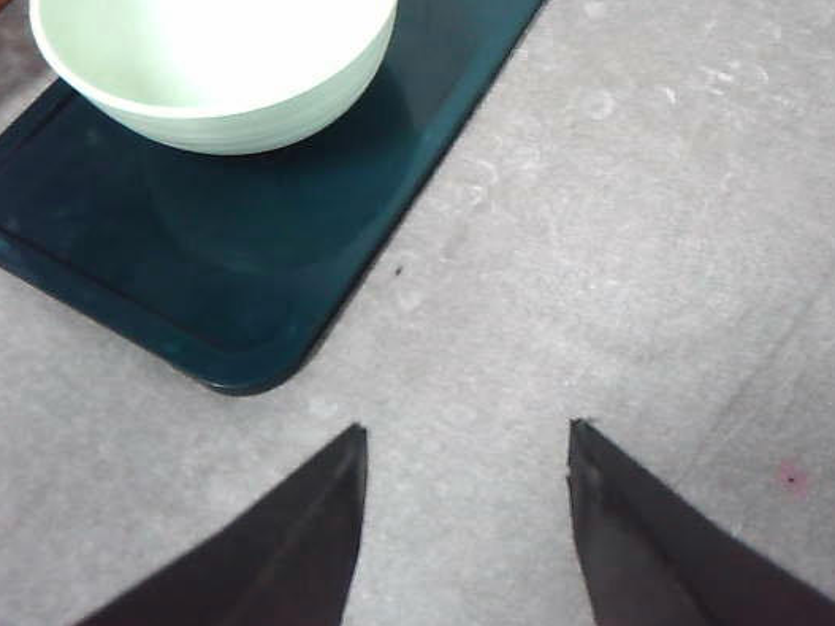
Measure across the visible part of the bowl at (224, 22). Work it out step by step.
True size: about 12.3 cm
Opposite edges: (32, 24), (392, 24)
Size in pixels = 392 - 32 = 360 px
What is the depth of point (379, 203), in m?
0.287
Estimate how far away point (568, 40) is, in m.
0.330
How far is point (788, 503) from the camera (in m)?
0.242
